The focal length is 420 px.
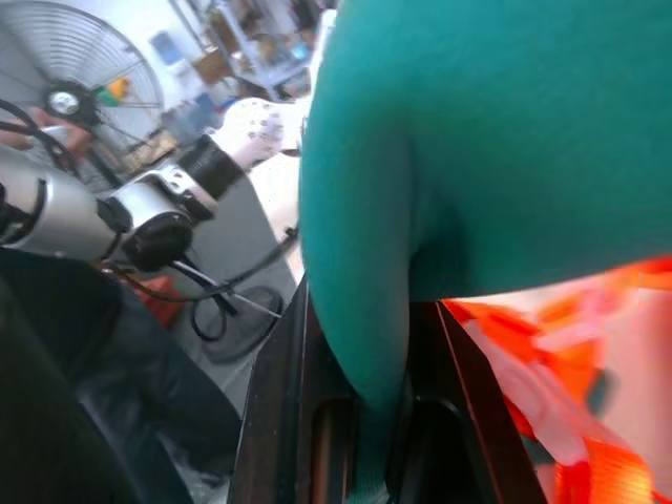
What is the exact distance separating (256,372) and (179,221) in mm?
333

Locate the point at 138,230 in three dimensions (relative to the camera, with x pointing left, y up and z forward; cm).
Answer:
(16.4, 1.8, 35.2)

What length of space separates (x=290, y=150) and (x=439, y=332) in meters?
0.368

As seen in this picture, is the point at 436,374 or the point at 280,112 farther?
the point at 280,112

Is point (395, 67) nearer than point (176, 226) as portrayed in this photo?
Yes

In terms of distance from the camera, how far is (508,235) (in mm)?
61

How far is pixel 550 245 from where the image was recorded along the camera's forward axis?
0.061m

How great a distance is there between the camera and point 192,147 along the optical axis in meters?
0.396

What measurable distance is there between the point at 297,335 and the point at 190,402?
90.0cm

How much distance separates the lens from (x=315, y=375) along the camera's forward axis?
6.1 centimetres

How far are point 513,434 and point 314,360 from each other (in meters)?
0.030

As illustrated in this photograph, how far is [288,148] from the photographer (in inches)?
16.13

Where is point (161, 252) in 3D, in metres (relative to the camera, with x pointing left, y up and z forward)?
(0.152, 0.000, 0.370)

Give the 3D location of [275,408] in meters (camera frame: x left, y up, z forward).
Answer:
(0.008, -0.022, 0.058)

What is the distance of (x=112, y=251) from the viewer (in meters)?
0.356

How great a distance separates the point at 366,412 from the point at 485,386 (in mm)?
18

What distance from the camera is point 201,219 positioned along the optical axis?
391mm

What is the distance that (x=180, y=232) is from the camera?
1.222ft

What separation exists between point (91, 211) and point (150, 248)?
55 millimetres

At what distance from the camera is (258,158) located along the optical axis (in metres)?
0.398

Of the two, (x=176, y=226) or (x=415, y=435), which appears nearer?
(x=415, y=435)
